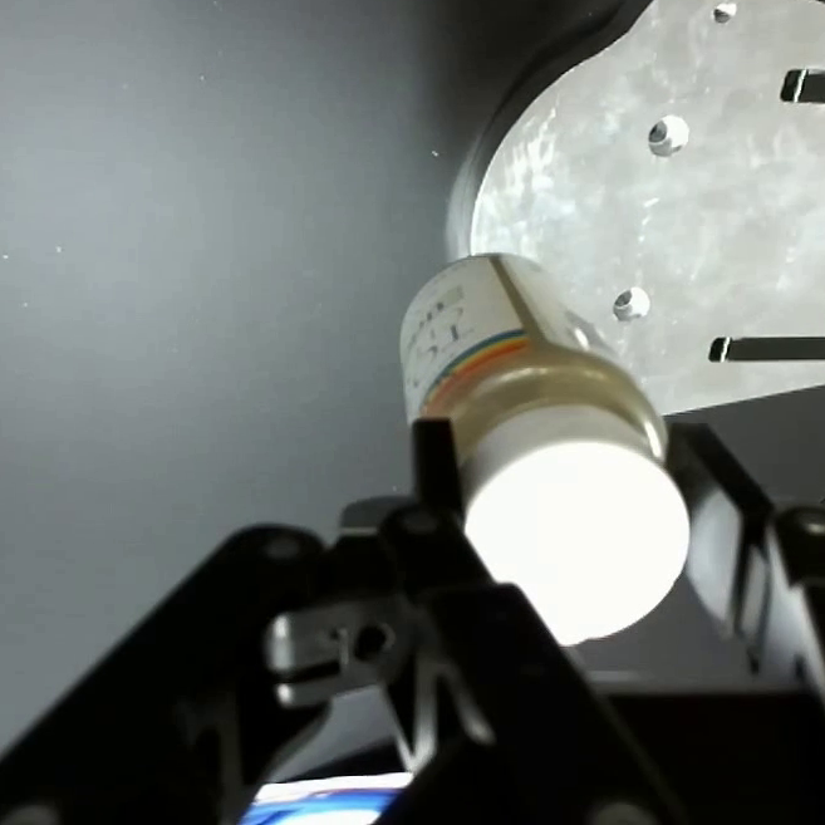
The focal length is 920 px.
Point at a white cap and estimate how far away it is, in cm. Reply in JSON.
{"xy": [573, 496], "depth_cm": 14.9}
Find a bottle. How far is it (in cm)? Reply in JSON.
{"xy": [511, 371], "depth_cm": 17.1}
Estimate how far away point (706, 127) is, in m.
0.345
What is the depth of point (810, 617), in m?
0.097
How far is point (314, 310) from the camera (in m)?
0.380
